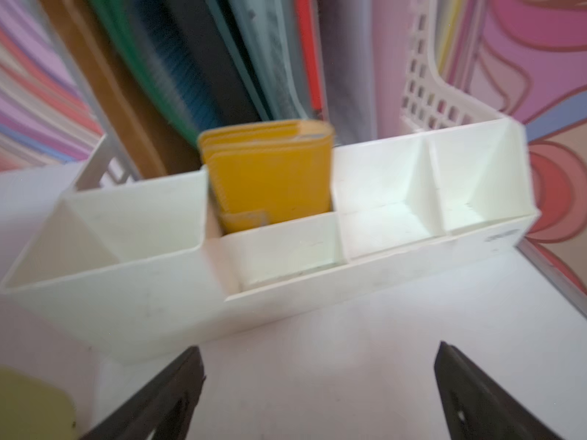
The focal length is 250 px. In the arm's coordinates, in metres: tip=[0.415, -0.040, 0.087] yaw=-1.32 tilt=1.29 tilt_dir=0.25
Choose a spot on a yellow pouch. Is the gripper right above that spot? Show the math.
Yellow pouch: pixel (269, 171)
Where the gripper would land: (324, 412)
Gap right in the picture ≈ -0.032 m
Gap up in the picture ≈ 0.086 m
Picture right, in the arm's axes = (cos(yaw), sin(yaw)) = (cos(-1.32), sin(-1.32)) = (0.248, -0.969)
Picture up, in the arm's axes = (-sin(yaw), cos(yaw)) = (0.969, 0.248)
Move = gap right × picture right + gap up × picture up = -0.032 × (0.248, -0.969) + 0.086 × (0.969, 0.248) = (0.075, 0.052) m
Goal = tip + move = (0.415, -0.040) + (0.075, 0.052) = (0.490, 0.012) m
Distance to move = √(0.075² + 0.052²) = 0.091 m
Lined up (within 0.02 m)? 0.091 ≥ 0.02, so no
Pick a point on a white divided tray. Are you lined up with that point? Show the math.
White divided tray: pixel (287, 263)
Where the gripper would land: (324, 412)
Gap right in the picture ≈ -0.028 m
Gap up in the picture ≈ 0.081 m
Picture right, in the arm's axes = (cos(yaw), sin(yaw)) = (cos(-1.32), sin(-1.32)) = (0.248, -0.969)
Picture up, in the arm's axes = (-sin(yaw), cos(yaw)) = (0.969, 0.248)
Move = gap right × picture right + gap up × picture up = -0.028 × (0.248, -0.969) + 0.081 × (0.969, 0.248) = (0.072, 0.047) m
Goal = tip + move = (0.415, -0.040) + (0.072, 0.047) = (0.487, 0.007) m
Distance to move = √(0.072² + 0.047²) = 0.086 m
Lined up (within 0.02 m)? 0.086 ≥ 0.02, so no
